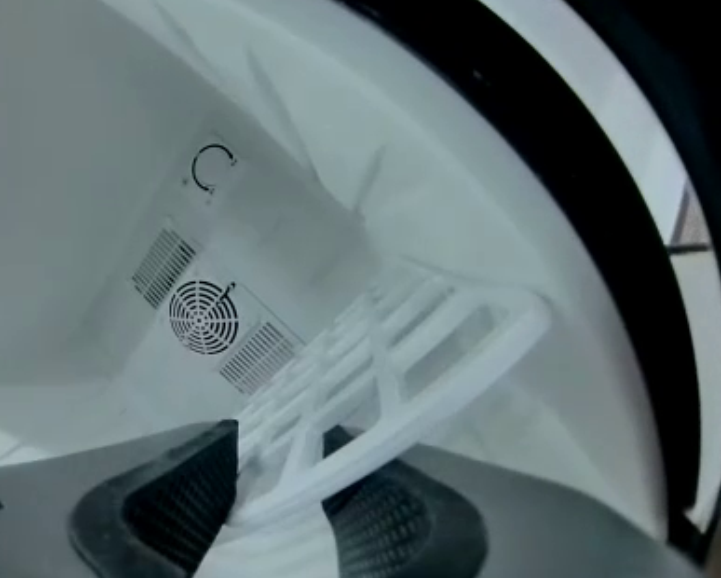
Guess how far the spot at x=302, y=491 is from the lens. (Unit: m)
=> 0.074 metres
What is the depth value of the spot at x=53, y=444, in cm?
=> 14.3 centimetres
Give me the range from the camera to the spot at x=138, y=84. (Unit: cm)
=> 12.3 centimetres
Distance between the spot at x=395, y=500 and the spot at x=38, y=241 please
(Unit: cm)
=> 27.9 centimetres
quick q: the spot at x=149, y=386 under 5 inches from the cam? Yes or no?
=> no
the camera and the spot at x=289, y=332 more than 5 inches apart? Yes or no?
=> yes
